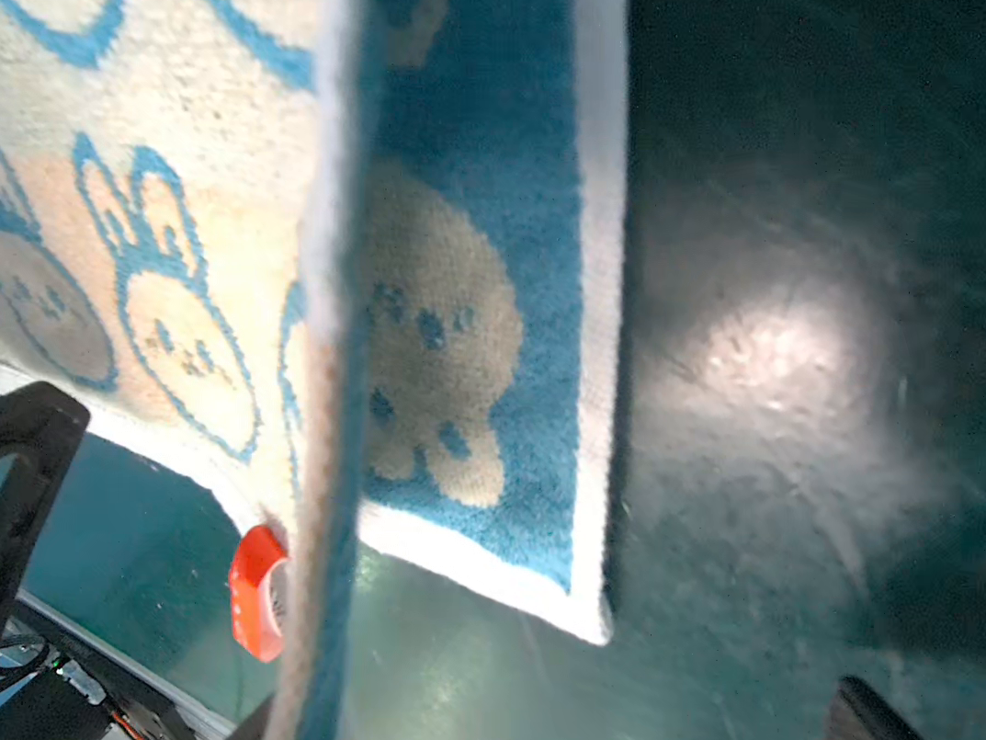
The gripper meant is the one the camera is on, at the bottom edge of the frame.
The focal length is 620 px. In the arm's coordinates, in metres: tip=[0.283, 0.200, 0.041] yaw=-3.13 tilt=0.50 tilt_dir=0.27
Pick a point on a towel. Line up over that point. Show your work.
Towel: pixel (228, 102)
Spot straight below the gripper: (623, 570)
Error right in the image ≈ -0.066 m
Error up in the image ≈ 0.073 m
Image right, in the arm's axes = (cos(yaw), sin(yaw)) = (cos(-3.13), sin(-3.13)) = (-1.000, -0.012)
Image up, in the arm's axes = (-sin(yaw), cos(yaw)) = (0.012, -1.000)
Move = error right × image right + error up × image up = -0.066 × (-1.000, -0.012) + 0.073 × (0.012, -1.000) = (0.067, -0.072) m
Goal = tip + move = (0.283, 0.200) + (0.067, -0.072) = (0.350, 0.128) m
Distance to move = √(0.067² + (-0.072)²) = 0.098 m
Lined up already (within 0.02 m)? 0.098 ≥ 0.02, so no
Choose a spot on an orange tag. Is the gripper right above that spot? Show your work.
Orange tag: pixel (258, 558)
Spot straight below the gripper: (623, 570)
Error right in the image ≈ -0.089 m
Error up in the image ≈ -0.028 m
Image right, in the arm's axes = (cos(yaw), sin(yaw)) = (cos(-3.13), sin(-3.13)) = (-1.000, -0.012)
Image up, in the arm's axes = (-sin(yaw), cos(yaw)) = (0.012, -1.000)
Move = error right × image right + error up × image up = -0.089 × (-1.000, -0.012) + (-0.028) × (0.012, -1.000) = (0.089, 0.029) m
Goal = tip + move = (0.283, 0.200) + (0.089, 0.029) = (0.372, 0.229) m
Distance to move = √(0.089² + 0.029²) = 0.094 m
Lined up (within 0.02 m)? 0.094 ≥ 0.02, so no
